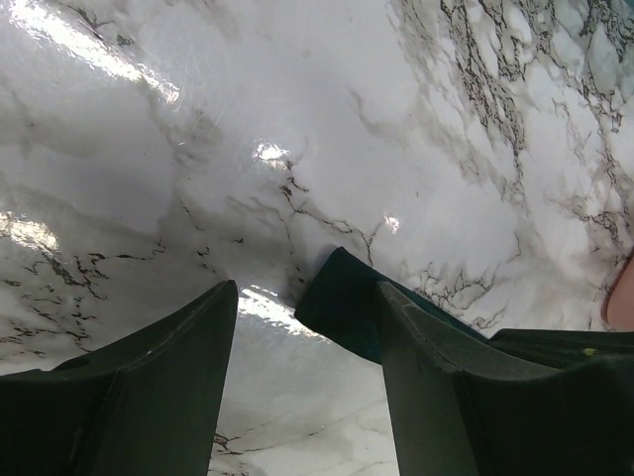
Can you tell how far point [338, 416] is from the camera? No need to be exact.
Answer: I'd say 20 centimetres.
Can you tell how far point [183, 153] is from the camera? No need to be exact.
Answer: That's 13 centimetres.
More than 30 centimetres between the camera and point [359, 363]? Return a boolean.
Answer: False
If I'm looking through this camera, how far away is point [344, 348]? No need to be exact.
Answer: About 19 centimetres.
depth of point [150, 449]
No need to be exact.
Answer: I'd estimate 8 centimetres.
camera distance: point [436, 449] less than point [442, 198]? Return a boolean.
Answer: True
